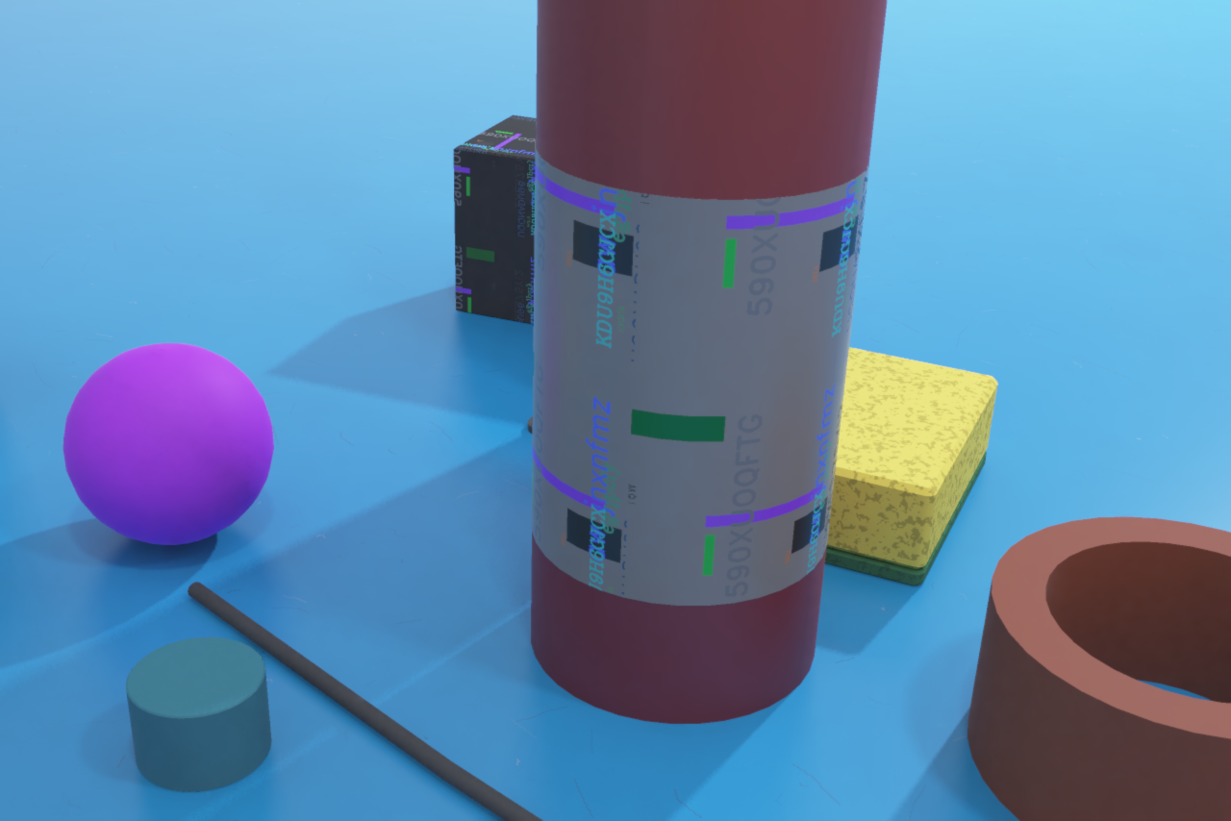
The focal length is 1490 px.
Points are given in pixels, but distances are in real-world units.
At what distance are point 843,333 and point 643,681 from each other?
0.112m

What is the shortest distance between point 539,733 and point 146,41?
0.906m

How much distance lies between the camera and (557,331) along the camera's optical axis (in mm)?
391

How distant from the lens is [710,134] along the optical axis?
34.8cm

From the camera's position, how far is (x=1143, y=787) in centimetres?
36.1

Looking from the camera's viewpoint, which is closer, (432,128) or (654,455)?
(654,455)

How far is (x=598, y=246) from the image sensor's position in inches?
14.55

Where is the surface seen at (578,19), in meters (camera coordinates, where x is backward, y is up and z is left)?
(-0.351, 0.092, 0.009)

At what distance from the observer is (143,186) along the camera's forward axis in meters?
0.841

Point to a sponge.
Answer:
(904, 461)

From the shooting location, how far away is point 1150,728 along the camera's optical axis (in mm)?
354

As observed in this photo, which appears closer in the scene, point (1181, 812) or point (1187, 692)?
point (1181, 812)

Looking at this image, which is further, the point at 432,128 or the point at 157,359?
the point at 432,128

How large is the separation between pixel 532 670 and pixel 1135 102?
0.826 m

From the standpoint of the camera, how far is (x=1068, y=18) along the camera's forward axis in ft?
4.503

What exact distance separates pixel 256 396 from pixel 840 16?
24.0 cm

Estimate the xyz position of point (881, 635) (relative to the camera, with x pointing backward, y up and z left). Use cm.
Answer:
(-46.6, -7.0, -8.3)

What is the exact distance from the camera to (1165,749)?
0.355 metres
